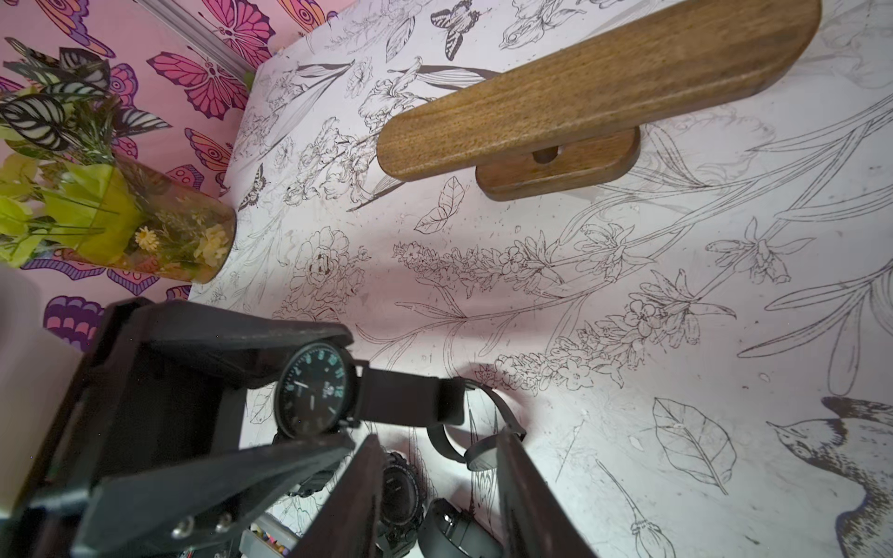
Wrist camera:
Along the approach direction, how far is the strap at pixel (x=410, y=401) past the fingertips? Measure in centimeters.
3.9 centimeters
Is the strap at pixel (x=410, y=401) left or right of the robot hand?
Left
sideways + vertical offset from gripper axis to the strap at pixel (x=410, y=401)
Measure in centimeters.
Left 1.3 centimeters; down 2.2 centimeters
